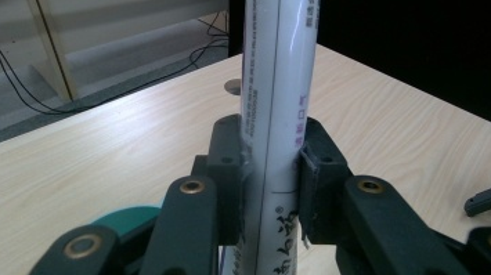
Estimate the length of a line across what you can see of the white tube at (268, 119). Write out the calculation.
True size ≈ 1.7 cm
Endpoints: (243, 117), (305, 122)
Apparent size = √((305 − 243)² + (122 − 117)²) = 62 px
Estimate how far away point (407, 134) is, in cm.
42.8
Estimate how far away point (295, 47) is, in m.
0.076
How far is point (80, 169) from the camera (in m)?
0.341
